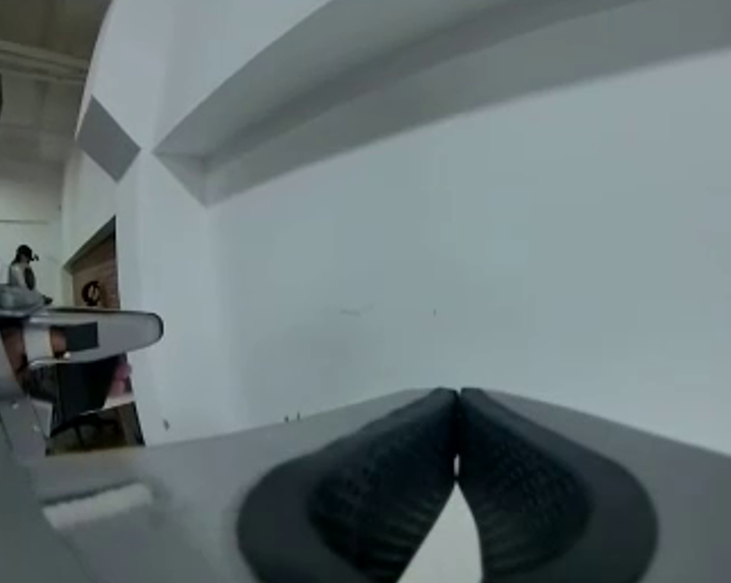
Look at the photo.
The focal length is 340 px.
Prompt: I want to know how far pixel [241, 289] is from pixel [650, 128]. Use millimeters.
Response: 946

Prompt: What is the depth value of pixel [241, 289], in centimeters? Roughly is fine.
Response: 93

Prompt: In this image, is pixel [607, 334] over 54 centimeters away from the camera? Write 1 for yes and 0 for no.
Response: 0

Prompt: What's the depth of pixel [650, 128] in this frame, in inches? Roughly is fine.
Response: 11

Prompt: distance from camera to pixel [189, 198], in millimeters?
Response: 1021

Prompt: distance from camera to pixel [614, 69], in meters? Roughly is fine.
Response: 0.30

